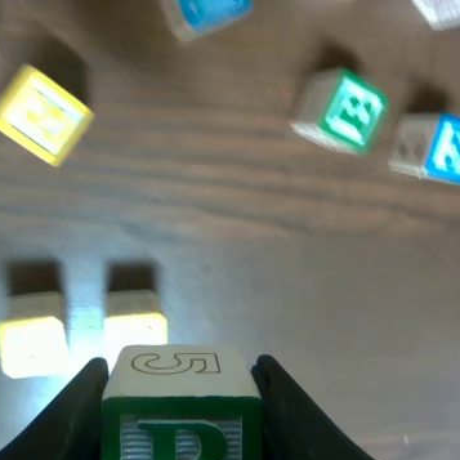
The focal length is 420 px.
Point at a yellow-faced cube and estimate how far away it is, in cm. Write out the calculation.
Location: (40, 116)
Opposite edges: (22, 144), (60, 88)
Size in the image = √((60 − 22)² + (144 − 88)²) = 68 px
Physical size ≈ 2.9 cm
Depth = focal length × physical size / size in the image = 420 × 2.9 / 68 = 17.9 cm
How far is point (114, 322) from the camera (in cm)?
21.1
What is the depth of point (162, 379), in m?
0.078
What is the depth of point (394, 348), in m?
0.292
